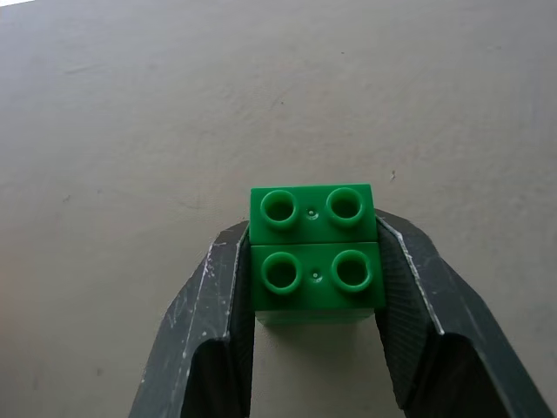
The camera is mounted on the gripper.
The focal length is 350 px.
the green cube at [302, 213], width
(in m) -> 0.015
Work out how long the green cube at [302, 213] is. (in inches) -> 1.2
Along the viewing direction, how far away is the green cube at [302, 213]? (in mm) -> 88
